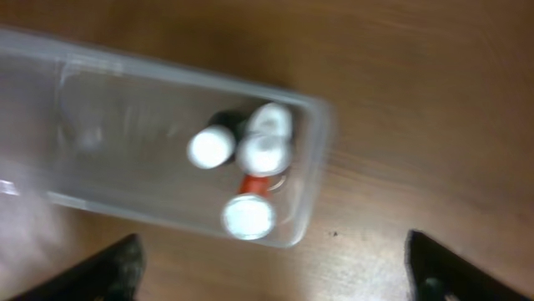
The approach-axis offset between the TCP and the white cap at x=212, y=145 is 117 mm.
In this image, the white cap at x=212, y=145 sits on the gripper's left.
